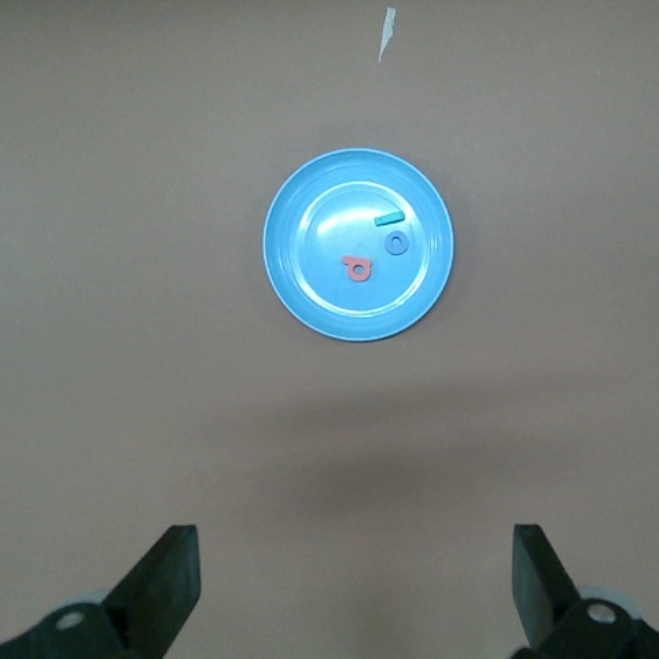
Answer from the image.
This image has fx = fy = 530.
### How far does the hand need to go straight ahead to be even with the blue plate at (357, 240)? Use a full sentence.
Looking down the gripper's axis, the fingertips are behind the blue plate at (357, 240) by 41.7 centimeters.

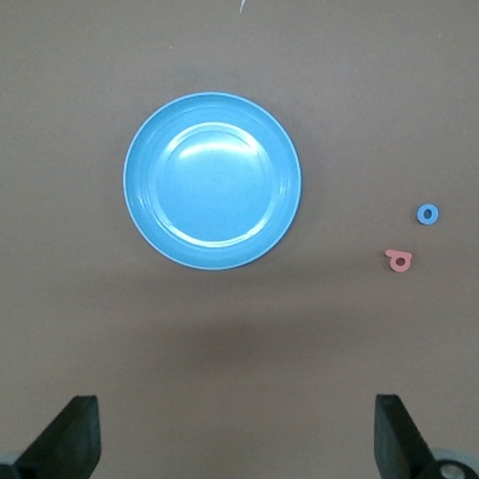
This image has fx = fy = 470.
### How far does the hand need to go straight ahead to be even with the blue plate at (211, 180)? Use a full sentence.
Looking down the gripper's axis, the fingertips are behind the blue plate at (211, 180) by 38.4 centimeters.

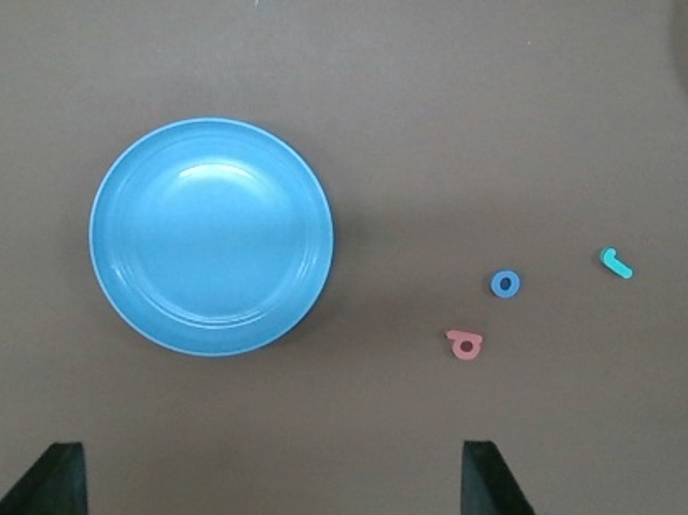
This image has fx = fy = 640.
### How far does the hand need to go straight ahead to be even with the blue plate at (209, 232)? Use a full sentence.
Looking down the gripper's axis, the fingertips are behind the blue plate at (209, 232) by 37.5 centimeters.

